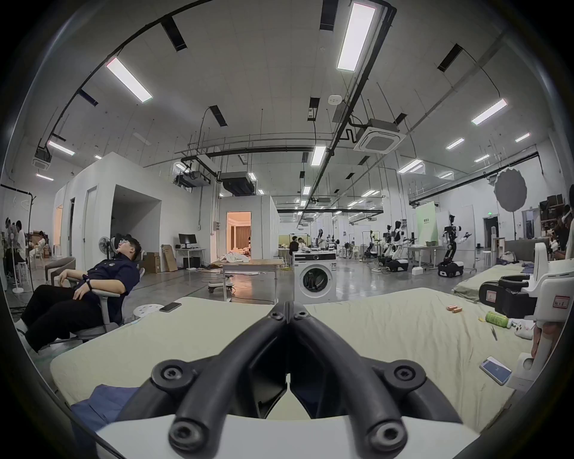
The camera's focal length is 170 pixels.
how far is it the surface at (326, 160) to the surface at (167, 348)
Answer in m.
5.778 meters
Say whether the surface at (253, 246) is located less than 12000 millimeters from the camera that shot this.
yes
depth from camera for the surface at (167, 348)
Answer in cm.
43.6 centimeters
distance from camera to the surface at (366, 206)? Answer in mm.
8881 millimeters
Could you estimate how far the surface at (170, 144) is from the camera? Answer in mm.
5841 millimeters
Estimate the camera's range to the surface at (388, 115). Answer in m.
4.360 meters
